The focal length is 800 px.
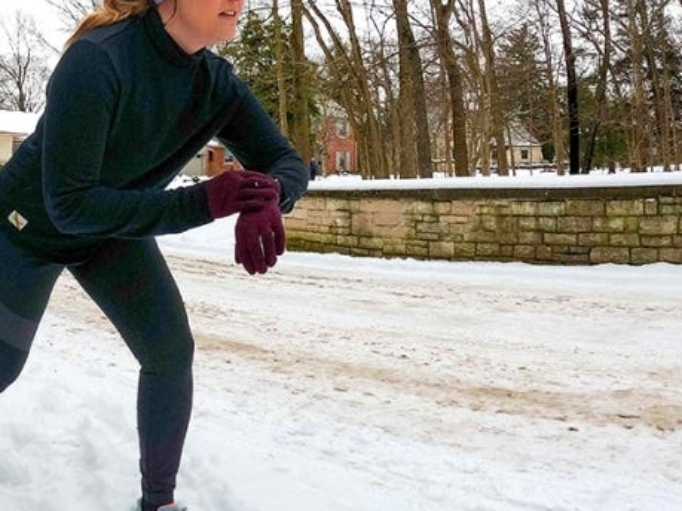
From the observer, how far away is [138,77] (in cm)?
187

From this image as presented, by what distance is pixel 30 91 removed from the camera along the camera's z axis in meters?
59.6

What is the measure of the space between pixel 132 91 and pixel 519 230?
8.27m

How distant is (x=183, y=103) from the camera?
6.56 ft

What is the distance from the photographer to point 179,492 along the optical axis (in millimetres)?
2599

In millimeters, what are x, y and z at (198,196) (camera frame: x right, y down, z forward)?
(-311, -128, 1718)

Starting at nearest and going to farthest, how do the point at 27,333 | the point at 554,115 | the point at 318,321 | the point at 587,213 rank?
the point at 27,333, the point at 318,321, the point at 587,213, the point at 554,115

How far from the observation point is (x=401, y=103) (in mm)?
22439

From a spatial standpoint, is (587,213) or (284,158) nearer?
(284,158)

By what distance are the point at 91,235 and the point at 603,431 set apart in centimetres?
277

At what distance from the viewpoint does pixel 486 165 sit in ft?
86.4

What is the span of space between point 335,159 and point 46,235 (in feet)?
232

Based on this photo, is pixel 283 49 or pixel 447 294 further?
pixel 283 49

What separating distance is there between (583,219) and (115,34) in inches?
324

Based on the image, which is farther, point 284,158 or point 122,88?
point 284,158

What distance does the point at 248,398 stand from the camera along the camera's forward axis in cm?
391

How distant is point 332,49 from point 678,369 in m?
18.1

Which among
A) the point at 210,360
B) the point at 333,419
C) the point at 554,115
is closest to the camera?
the point at 333,419

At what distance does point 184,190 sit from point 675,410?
10.8 feet

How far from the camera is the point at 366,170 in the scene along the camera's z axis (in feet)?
84.0

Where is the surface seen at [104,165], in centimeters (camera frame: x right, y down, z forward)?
(-58, -22, 190)

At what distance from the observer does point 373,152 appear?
76.5ft

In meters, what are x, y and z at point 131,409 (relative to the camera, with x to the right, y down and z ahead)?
(-0.90, 0.66, 3.36)
